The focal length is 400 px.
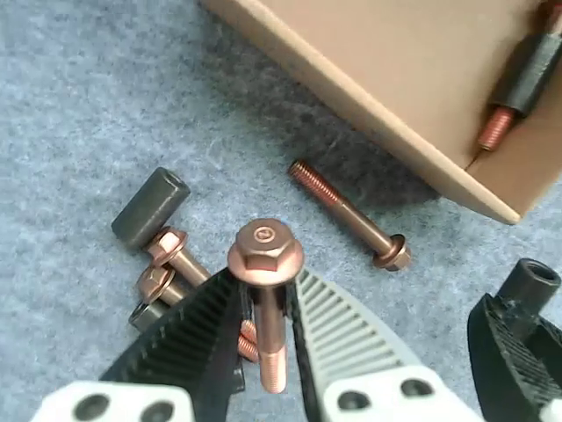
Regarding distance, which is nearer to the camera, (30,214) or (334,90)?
(334,90)

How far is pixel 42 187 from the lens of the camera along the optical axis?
6.99 inches

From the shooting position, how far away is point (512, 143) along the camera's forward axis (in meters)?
0.183

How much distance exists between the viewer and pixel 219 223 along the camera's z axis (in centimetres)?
19.3

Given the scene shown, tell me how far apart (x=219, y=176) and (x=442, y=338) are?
0.510ft

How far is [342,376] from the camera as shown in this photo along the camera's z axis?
0.266 ft

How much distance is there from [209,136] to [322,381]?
0.422ft

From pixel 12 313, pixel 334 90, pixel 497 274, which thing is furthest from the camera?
pixel 497 274

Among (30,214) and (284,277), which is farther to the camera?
(30,214)

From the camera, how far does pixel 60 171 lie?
6.95 inches

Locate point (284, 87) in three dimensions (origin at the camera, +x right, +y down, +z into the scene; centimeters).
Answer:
(0.2, -5.6, 18.0)

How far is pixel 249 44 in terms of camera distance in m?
0.173

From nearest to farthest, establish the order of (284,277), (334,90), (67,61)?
(284,277)
(334,90)
(67,61)

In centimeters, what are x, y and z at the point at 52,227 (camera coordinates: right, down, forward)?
(-10.5, 0.7, 18.2)

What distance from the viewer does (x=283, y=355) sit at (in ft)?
0.449

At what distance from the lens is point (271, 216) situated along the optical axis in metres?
0.196

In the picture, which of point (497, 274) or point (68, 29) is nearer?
point (68, 29)

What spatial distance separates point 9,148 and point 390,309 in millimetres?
200

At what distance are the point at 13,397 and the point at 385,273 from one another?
20.2cm

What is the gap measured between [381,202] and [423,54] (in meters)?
0.072

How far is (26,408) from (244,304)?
6.46 inches

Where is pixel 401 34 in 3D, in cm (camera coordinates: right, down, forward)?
(5.4, -8.0, 17.9)

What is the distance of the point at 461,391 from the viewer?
240 millimetres
